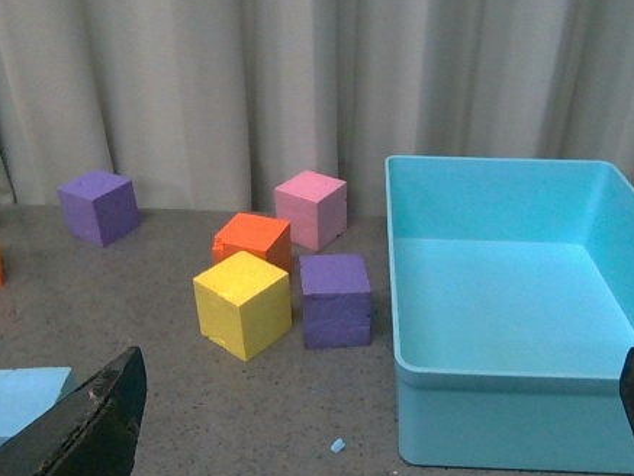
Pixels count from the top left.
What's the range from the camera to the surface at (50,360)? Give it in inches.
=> Roughly 19.7 inches
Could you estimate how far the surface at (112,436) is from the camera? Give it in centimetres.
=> Roughly 8.6 centimetres
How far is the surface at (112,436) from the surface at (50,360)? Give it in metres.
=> Roughly 0.468 metres
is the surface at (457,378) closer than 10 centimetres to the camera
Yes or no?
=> No
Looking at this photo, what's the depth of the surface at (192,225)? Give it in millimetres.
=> Roughly 696 millimetres
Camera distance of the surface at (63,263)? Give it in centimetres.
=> Roughly 63.3 centimetres
